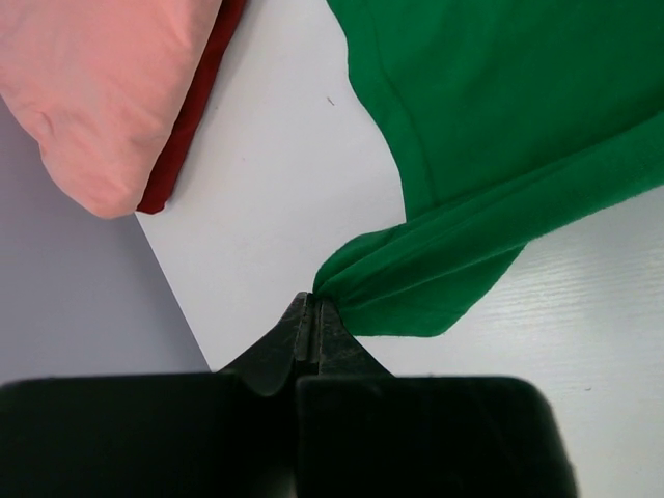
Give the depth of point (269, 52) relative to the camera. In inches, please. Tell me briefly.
Depth: 11 in.
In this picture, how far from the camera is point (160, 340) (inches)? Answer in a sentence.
I'd say 18 in.
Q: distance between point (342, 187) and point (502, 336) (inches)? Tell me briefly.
approx 5 in
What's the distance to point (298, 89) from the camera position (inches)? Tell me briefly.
11 in, roughly.
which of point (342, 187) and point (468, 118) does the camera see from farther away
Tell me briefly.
Probably point (342, 187).
